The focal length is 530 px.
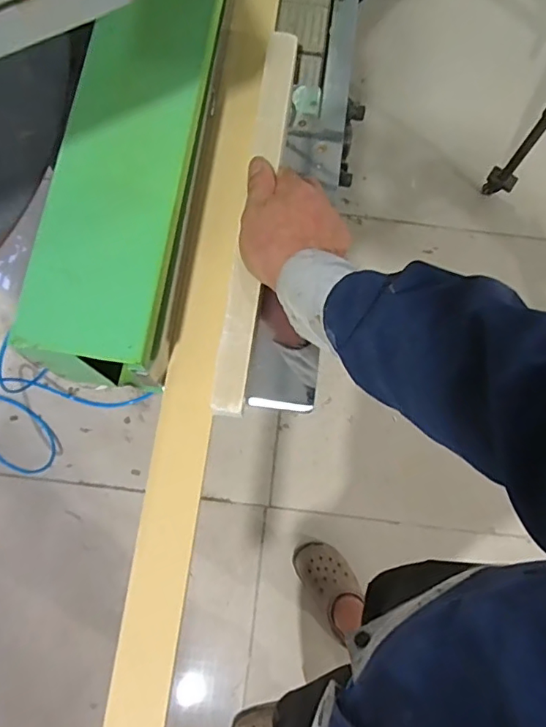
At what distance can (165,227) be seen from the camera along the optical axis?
406 millimetres

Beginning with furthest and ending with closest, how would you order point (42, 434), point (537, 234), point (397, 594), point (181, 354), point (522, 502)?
point (537, 234)
point (42, 434)
point (397, 594)
point (181, 354)
point (522, 502)

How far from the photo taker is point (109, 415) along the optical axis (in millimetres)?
1341

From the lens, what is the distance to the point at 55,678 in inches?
46.16

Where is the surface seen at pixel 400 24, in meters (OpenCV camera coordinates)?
(0.406, -1.078, 1.699)

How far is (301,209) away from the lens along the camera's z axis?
42.9cm

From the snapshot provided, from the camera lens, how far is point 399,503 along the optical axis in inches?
50.19

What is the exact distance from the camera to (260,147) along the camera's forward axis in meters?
0.492

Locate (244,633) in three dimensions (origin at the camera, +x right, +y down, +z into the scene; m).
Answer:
(-0.065, 0.610, 1.209)

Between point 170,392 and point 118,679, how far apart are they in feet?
0.729

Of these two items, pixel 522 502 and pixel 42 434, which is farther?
pixel 42 434

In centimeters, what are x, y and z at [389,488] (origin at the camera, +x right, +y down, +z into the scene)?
(28.0, 29.9, 127.9)

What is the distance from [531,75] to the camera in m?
1.563

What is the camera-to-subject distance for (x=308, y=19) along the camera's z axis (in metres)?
0.585

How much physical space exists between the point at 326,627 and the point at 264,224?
3.439 ft

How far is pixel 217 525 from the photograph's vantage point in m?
1.267

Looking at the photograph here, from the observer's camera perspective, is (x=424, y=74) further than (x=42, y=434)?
Yes

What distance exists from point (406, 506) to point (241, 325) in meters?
0.968

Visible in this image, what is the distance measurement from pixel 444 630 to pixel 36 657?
1207mm

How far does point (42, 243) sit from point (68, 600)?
1070 mm

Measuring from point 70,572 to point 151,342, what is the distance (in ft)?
3.391

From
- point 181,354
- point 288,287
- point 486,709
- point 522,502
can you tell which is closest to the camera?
point 486,709

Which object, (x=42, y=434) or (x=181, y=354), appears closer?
(x=181, y=354)
